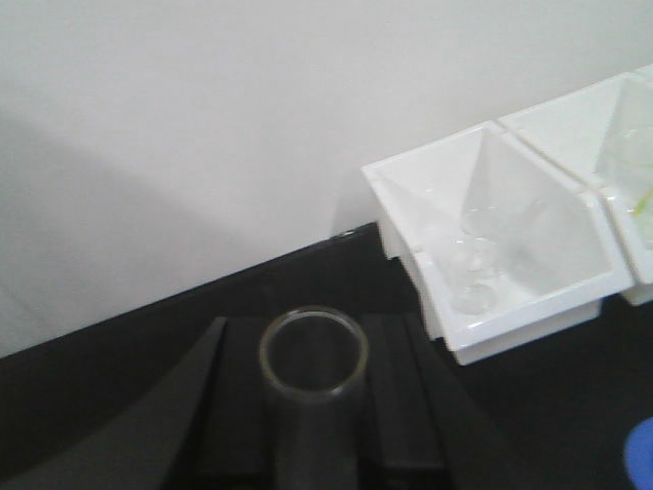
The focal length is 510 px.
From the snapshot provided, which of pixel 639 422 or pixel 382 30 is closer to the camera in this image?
pixel 639 422

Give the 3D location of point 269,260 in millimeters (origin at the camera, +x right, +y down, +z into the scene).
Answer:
(-76, 21, 678)

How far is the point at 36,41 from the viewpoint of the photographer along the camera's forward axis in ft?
1.576

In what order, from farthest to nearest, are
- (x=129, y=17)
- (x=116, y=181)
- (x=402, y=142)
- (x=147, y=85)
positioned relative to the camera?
(x=402, y=142)
(x=116, y=181)
(x=147, y=85)
(x=129, y=17)

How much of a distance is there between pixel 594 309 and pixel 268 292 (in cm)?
35.3

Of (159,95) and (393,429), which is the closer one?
(393,429)

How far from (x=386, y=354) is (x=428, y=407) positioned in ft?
0.048

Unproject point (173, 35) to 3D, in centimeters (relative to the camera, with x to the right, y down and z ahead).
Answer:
(-15.5, -21.2, 50.2)

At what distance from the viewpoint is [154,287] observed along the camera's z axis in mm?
663

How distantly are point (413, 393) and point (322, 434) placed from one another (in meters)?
0.017

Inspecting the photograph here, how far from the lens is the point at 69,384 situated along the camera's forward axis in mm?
602

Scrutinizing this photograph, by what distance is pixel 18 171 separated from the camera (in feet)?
1.781

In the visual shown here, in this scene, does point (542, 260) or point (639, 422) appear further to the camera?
point (542, 260)

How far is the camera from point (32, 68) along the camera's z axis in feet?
1.615

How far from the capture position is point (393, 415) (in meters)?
0.083

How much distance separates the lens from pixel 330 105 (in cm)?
57.6

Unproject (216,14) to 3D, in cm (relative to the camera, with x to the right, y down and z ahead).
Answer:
(-11.1, -23.2, 50.0)

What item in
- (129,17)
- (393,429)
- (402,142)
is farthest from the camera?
(402,142)

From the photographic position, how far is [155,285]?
661 millimetres

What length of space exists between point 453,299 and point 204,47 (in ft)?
1.188

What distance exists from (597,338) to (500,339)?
8.4cm

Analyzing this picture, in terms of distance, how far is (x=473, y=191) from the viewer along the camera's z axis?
586 millimetres

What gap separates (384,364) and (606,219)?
15.72 inches
